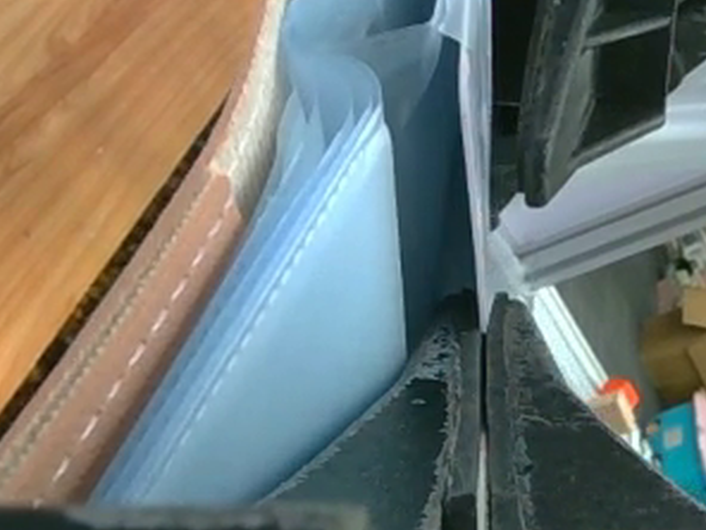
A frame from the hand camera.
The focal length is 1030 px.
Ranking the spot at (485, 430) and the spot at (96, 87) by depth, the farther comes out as the spot at (96, 87).
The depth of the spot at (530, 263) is 882 mm.
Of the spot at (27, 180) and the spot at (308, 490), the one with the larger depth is the spot at (27, 180).
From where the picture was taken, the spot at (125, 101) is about 483 mm away.
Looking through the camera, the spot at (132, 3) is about 511 mm away.
